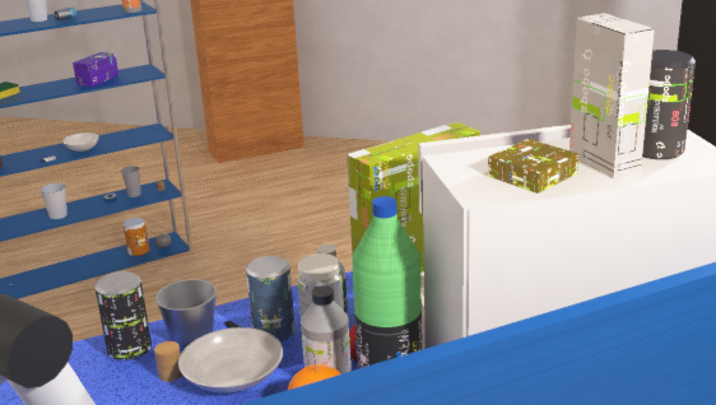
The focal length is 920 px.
Depth comparison between the can at pixel (124,315) and the bottle at pixel (386,289): which is farther?
the can
Estimate the camera's range to the point at (301,302).
around 1.37 metres
what is distance between the bottle at pixel (386,289) and the can at pixel (124,315)
around 0.44 metres
i need the depth for the point at (100,299)
around 1.36 metres
Distance from camera to the point at (241,302): does it exceed 3 metres? (yes/no)
no
distance from camera to the point at (608,110)?
around 1.04 metres
Give me the direct distance from the bowl at pixel (231,359) to the point at (510,354).
around 0.62 metres
Does the point at (274,305) fall at a range of less than 0.72 metres from the camera? (yes/no)
no
